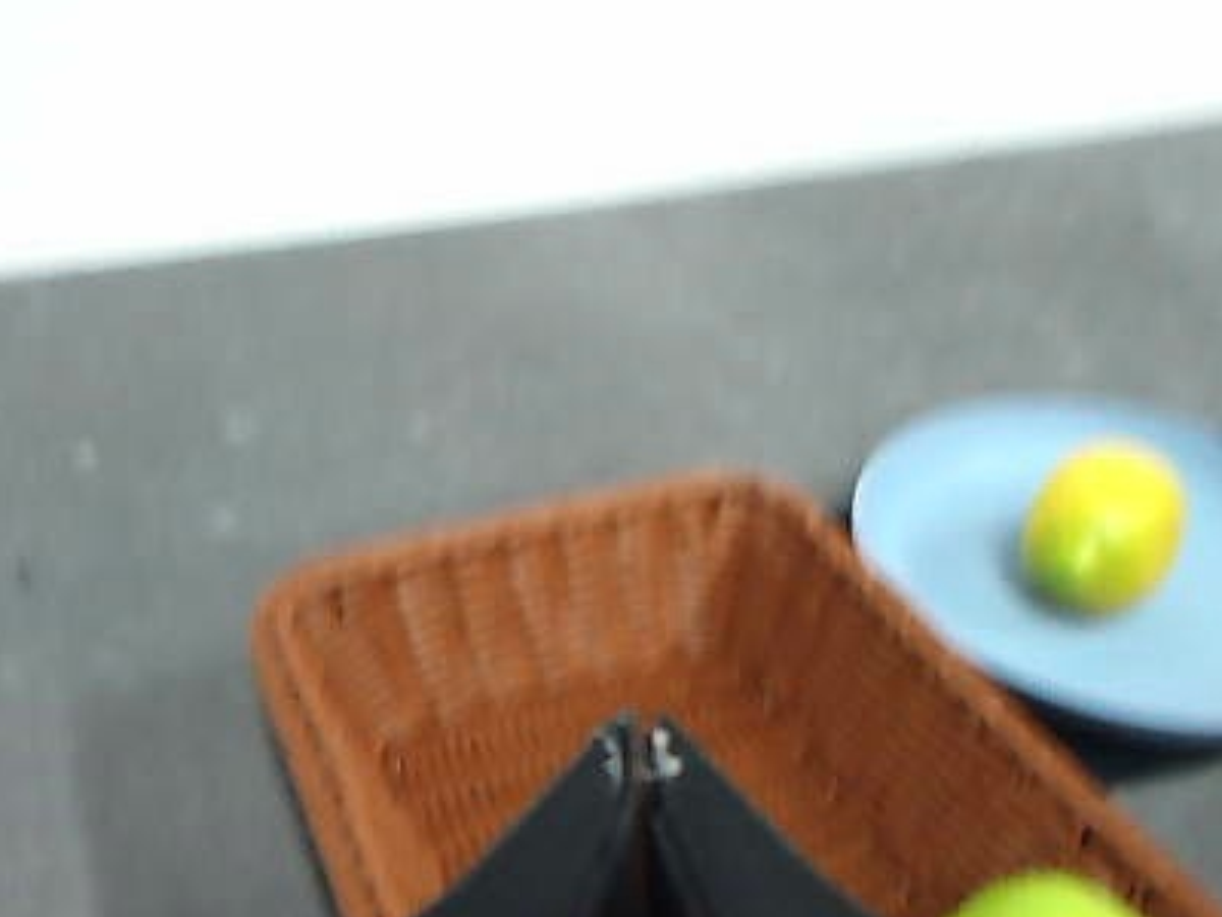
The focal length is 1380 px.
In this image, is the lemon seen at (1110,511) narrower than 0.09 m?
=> Yes
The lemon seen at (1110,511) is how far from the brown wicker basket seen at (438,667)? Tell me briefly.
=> I get 0.248 m.
